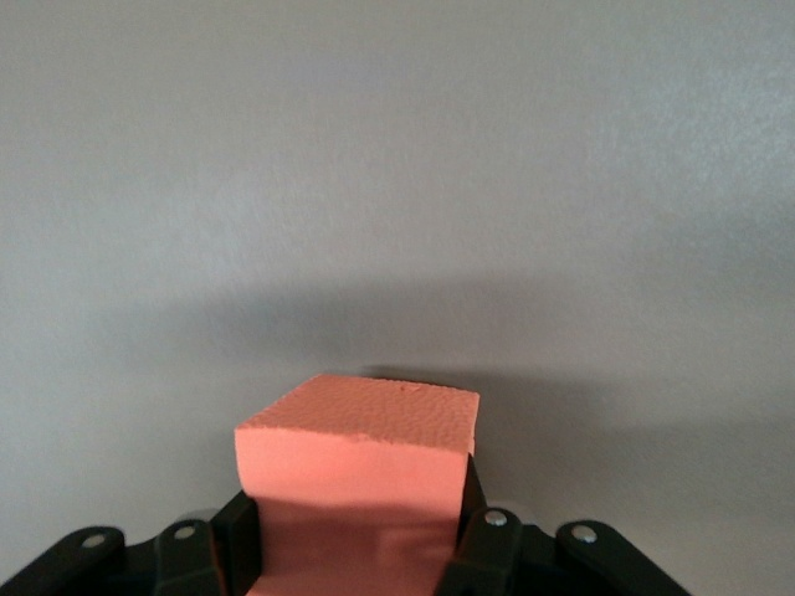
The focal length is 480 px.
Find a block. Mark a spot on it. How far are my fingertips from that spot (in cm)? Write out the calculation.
Where the fingertips would meet: pixel (368, 474), depth: about 16.4 cm
Block: pixel (352, 466), depth: about 11.1 cm
Forward = object depth - fingertip depth = 11.1 - 16.4 = -5.3 cm
Right of the fingertips: about 0.0 cm
Down from the fingertips: about -2.1 cm
Straight-line distance = sqrt(forward^2 + right^2 + down^2) = sqrt((-5.3)^2 + 0.0^2 + (-2.1)^2) = 5.7 cm
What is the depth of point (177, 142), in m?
0.202
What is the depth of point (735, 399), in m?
0.160
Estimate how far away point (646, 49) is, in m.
0.154
